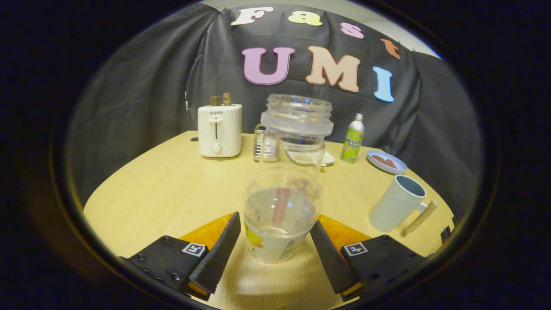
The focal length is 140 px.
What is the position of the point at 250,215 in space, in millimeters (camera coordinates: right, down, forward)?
(-22, 46, 96)

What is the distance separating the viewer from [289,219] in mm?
92

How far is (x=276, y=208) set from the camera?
0.302 feet

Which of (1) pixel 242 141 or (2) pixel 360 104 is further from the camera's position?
(2) pixel 360 104

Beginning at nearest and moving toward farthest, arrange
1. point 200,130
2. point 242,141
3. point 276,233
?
point 276,233
point 200,130
point 242,141

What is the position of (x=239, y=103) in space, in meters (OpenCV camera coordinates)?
(-0.236, -0.381, 0.739)

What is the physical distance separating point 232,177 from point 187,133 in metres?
0.514

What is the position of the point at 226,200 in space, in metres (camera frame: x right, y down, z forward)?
(-0.097, 0.083, 0.234)

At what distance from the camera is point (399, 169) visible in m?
0.379

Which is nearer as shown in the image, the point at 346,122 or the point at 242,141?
the point at 242,141

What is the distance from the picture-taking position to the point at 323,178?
0.350 m

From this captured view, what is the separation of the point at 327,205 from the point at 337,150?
1.327 feet

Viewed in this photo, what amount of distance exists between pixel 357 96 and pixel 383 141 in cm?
38.9

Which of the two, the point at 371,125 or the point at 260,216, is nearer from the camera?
the point at 260,216

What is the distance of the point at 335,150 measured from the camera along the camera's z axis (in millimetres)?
586

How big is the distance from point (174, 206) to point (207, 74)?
867mm

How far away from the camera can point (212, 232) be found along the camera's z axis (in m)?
0.094

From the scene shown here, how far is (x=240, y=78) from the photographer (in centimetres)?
66.5

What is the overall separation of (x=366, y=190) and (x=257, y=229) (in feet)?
1.063

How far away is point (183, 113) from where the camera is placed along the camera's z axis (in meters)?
0.667

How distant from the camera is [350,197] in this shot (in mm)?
279

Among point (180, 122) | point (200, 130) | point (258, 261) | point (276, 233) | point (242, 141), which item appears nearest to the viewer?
point (276, 233)

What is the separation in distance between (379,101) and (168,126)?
1.289 meters
